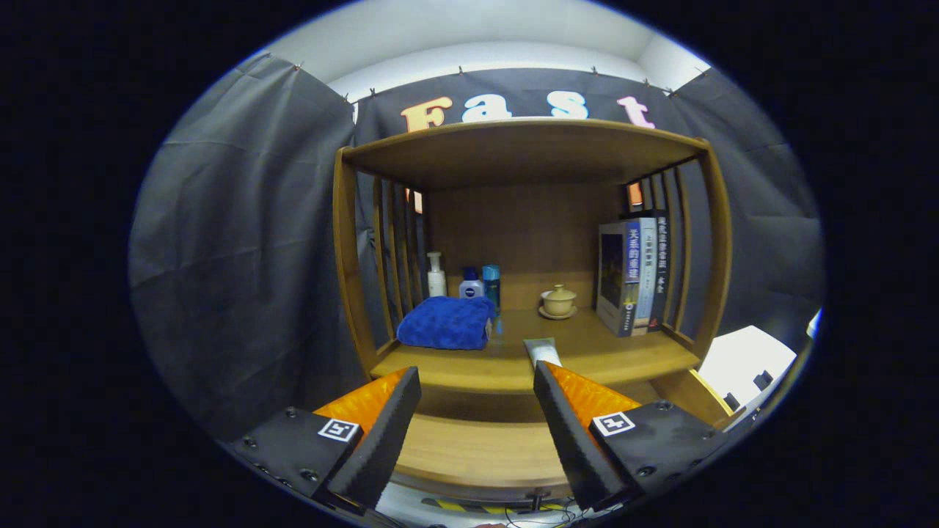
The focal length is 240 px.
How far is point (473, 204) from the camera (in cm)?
64.2
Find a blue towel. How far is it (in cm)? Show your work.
Position in the image: (444, 325)
Edge pixels: (402, 321), (486, 324)
Span in the image = sqrt((486 - 402)**2 + (324 - 321)**2) = 84 px
True span ~ 16.9 cm
Depth = focal length * true span / span in the image = 240 * 16.9 / 84 = 48.3 cm
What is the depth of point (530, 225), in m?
0.625
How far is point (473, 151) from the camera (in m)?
0.350
